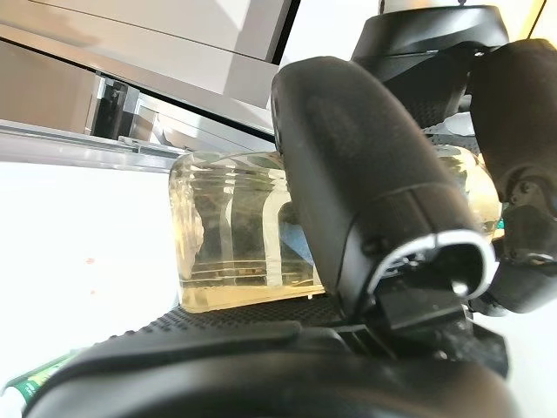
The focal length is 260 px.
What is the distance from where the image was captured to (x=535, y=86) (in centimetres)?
9.0

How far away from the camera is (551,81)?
89mm

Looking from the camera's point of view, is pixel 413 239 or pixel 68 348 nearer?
pixel 413 239

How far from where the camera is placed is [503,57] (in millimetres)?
103

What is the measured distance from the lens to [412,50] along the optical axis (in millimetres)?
115

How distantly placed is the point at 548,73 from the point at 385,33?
0.194 ft

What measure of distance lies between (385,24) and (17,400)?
0.606 m

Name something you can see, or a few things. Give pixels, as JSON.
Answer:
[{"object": "bottle", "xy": [231, 236]}]

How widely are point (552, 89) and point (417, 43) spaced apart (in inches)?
1.99

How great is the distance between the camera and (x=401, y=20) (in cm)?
10.7

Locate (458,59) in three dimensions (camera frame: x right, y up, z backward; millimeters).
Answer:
(81, 63, -117)

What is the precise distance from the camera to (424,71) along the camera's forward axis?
0.119 meters

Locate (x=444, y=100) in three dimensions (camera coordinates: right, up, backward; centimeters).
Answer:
(8.0, 4.8, -12.5)

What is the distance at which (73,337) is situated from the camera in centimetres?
44.0

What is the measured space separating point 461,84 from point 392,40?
39 millimetres

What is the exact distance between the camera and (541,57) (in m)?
0.093
